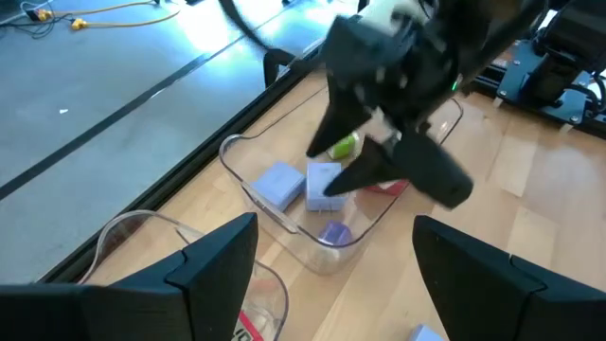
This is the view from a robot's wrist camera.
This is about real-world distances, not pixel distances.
Query: Between the point at (72, 237) and the point at (406, 168), what's the distance?
Result: approximately 1522 millimetres
Query: Between the point at (453, 155) and the point at (387, 167), what's the distance?
Result: approximately 263 millimetres
Query: Between the point at (579, 100) and the point at (410, 252), what's the distance?
Result: approximately 406 millimetres
Query: Which is more close to camera, the point at (387, 167) or the point at (579, 100)?
Result: the point at (387, 167)
